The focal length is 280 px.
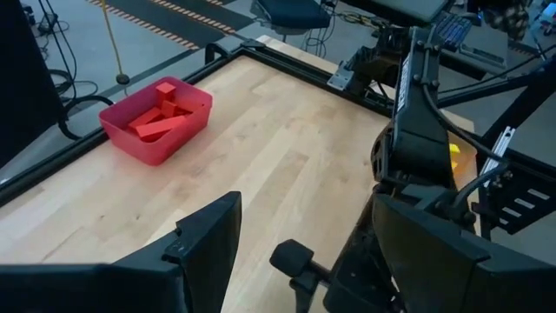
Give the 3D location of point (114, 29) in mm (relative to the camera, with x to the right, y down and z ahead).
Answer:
(-1601, -1247, 2682)

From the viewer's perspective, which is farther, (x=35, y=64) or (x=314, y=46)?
(x=314, y=46)

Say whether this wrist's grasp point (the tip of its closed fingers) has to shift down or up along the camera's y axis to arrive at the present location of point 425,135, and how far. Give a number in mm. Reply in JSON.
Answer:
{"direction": "up", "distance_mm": 44}

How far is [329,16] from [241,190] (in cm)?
223.9

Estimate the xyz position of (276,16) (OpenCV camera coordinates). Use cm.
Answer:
(-2.9, -110.1, 215.1)

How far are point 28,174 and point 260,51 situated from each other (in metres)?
0.66

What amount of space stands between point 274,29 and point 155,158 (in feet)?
6.57

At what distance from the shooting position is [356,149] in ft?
2.17

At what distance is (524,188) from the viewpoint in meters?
0.73

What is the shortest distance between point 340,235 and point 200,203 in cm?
24.8

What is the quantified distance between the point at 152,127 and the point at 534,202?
94.1 centimetres

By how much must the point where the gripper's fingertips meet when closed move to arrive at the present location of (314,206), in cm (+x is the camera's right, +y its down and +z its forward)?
(5.2, 6.8, 41.3)

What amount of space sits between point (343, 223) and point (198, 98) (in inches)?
15.11

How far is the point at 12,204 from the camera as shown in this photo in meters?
0.42

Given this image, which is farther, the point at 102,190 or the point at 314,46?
the point at 314,46

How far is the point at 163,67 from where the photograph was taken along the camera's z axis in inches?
94.22

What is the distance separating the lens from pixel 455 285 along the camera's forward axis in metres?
0.06

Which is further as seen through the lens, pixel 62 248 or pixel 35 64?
pixel 35 64

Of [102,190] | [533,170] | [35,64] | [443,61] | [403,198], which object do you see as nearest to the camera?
[403,198]

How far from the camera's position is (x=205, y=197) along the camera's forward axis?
1.611 feet

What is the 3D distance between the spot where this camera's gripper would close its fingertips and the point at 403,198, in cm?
17.0

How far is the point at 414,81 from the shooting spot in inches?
13.07

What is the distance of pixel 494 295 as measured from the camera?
52 mm

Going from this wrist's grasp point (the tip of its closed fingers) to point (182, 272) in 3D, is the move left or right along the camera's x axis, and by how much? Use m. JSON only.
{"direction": "left", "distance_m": 0.031}

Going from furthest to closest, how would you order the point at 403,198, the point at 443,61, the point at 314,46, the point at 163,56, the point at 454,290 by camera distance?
1. the point at 314,46
2. the point at 163,56
3. the point at 443,61
4. the point at 403,198
5. the point at 454,290

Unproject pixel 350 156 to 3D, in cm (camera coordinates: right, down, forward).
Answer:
(15.9, -0.6, 63.9)

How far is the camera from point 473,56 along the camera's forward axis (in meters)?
1.10
